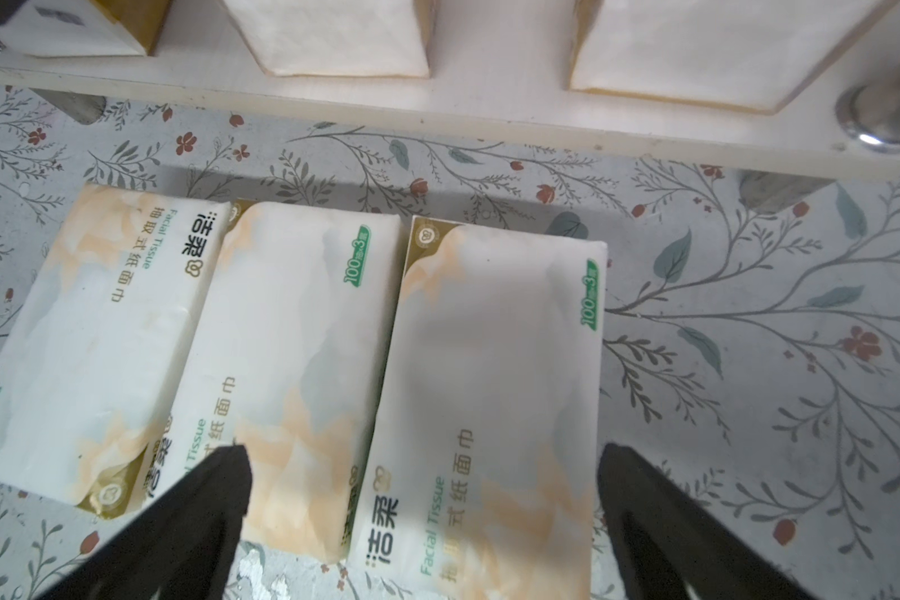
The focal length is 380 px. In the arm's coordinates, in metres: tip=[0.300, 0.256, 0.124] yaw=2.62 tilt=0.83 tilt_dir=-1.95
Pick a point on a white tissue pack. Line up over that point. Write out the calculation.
White tissue pack: at (490, 344)
Where the gripper would land: (444, 449)
Error right in the image ~ 0.019 m
Error up in the image ~ 0.037 m
Image right, in the arm's axes = (cos(yaw), sin(yaw)) = (cos(2.62), sin(2.62)) = (-0.867, 0.498)
Image up, in the arm's axes = (-sin(yaw), cos(yaw)) = (-0.498, -0.867)
Move = error right * image right + error up * image up = 0.019 * (-0.867, 0.498) + 0.037 * (-0.498, -0.867) = (-0.035, -0.023) m
Target = tip + move = (0.300, 0.256) + (-0.035, -0.023) = (0.265, 0.233) m
Distance to move = sqrt((-0.035)**2 + (-0.023)**2) = 0.042 m
Lined up before the move (within 0.02 m)? 0.042 >= 0.02, so no
